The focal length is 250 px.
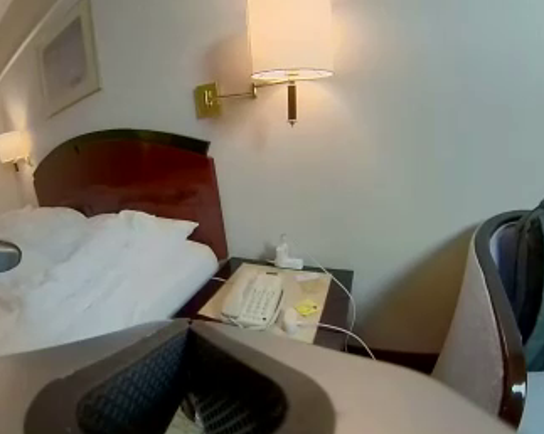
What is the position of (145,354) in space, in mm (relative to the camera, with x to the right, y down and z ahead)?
(-39, 47, 74)

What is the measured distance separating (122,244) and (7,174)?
260.4cm

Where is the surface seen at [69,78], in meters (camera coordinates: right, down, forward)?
(-1.235, -0.902, 1.132)

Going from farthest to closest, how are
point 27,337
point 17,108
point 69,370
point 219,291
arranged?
point 17,108 → point 219,291 → point 27,337 → point 69,370

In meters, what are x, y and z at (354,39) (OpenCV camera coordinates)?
(0.299, -0.550, 0.738)

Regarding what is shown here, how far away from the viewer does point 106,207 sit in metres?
1.35

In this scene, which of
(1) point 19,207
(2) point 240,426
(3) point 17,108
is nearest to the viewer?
(2) point 240,426

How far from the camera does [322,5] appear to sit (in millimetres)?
581

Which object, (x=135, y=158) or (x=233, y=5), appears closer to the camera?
(x=233, y=5)

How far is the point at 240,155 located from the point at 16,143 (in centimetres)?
224.5

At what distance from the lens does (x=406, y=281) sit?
0.96 meters

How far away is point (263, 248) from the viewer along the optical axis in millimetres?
1106

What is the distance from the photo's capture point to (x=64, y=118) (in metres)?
1.26

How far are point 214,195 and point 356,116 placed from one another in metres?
0.63

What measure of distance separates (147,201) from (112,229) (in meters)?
0.38

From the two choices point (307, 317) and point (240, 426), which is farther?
point (307, 317)

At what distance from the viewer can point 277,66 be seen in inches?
24.42

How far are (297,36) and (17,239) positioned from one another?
5.513ft

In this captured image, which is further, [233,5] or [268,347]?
[233,5]

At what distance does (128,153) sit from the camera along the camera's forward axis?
3.773 feet

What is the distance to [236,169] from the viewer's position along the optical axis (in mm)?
1015

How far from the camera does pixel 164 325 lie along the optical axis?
0.318ft

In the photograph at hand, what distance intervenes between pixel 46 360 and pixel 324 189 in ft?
3.07
